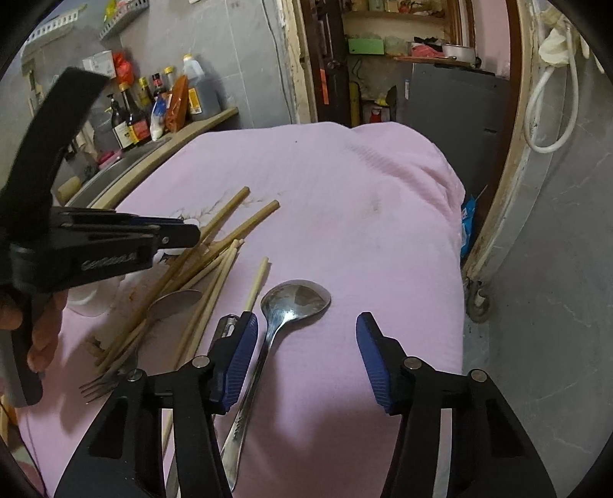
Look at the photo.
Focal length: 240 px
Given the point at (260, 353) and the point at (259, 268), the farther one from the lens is the point at (259, 268).
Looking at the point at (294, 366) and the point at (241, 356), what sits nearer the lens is the point at (241, 356).
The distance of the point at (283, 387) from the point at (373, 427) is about 5.5 cm.
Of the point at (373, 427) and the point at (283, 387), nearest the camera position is the point at (373, 427).
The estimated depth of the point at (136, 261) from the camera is 10.1 cm.
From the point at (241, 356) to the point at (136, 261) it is 7.4 cm.
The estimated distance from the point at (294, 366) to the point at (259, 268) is 7.8 cm.
